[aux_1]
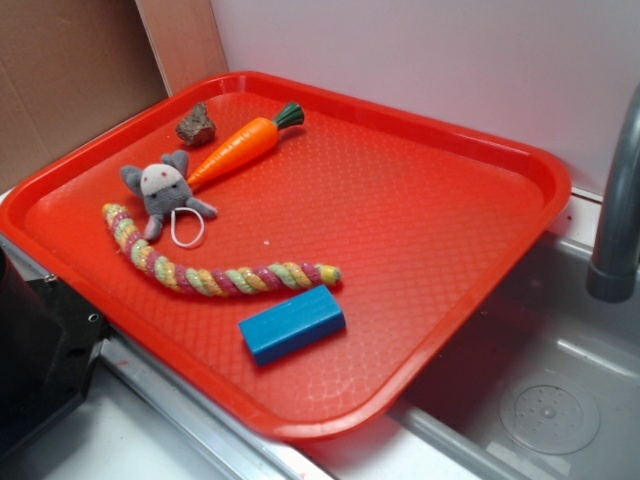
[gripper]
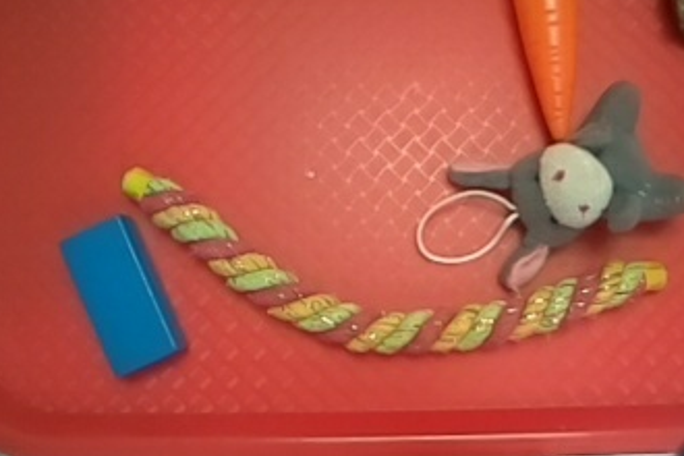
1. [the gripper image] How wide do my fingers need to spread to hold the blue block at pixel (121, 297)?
3.2 cm
